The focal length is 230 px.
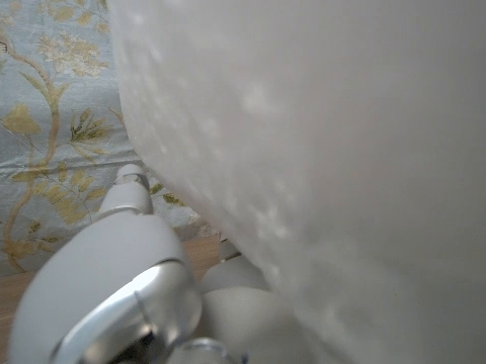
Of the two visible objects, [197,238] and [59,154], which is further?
[197,238]

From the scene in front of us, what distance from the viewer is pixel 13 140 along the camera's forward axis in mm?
334

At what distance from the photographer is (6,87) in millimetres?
330

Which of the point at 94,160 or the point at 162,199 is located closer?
the point at 94,160

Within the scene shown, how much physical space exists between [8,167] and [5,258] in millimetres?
134

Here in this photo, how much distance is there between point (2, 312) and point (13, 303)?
1.8 cm

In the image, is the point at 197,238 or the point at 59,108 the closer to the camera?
the point at 59,108

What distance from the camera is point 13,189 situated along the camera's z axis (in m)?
0.341

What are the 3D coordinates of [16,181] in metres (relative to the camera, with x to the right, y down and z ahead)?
(-0.349, 0.000, 0.342)

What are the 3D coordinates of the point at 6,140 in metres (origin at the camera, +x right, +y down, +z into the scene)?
(-0.351, -0.057, 0.330)

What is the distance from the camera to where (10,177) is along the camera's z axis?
1.108 feet

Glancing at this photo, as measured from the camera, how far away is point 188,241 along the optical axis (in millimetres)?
463

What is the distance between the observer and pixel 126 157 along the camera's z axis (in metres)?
0.409

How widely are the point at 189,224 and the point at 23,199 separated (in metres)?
0.268

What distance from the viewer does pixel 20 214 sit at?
34.9 centimetres

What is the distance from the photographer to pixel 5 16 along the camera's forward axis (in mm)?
346

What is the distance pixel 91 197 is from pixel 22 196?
91 millimetres
